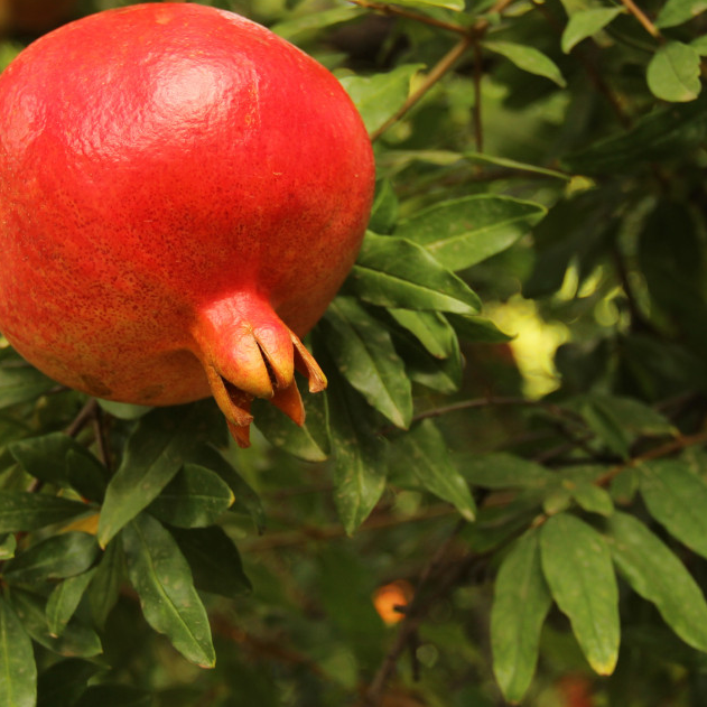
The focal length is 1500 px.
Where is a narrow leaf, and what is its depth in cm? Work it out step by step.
Position in the image: (518, 616)
Opposite edges: (511, 703), (528, 531)
Size in the image = √((528 − 511)² + (703 − 531)²) = 173 px
Actual size ≈ 4.3 cm
Distance from the camera = focal length × actual size ÷ size in the image = 1500 × 4.3 ÷ 173 = 37.3 cm
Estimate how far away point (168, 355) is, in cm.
30.7
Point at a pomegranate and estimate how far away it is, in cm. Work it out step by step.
Position in the image: (167, 206)
Opposite edges: (55, 30), (300, 421)
Size in the image = √((300 − 55)² + (421 − 30)²) = 461 px
Actual size ≈ 9.3 cm
Distance from the camera = focal length × actual size ÷ size in the image = 1500 × 9.3 ÷ 461 = 30.3 cm
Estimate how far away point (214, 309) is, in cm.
29.5
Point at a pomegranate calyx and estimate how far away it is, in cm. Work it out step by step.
Position in the image: (253, 360)
Opposite edges: (220, 298), (300, 426)
Size in the image = √((300 − 220)² + (426 − 298)²) = 151 px
Actual size ≈ 2.9 cm
Distance from the camera = focal length × actual size ÷ size in the image = 1500 × 2.9 ÷ 151 = 28.8 cm
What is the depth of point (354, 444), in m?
0.35
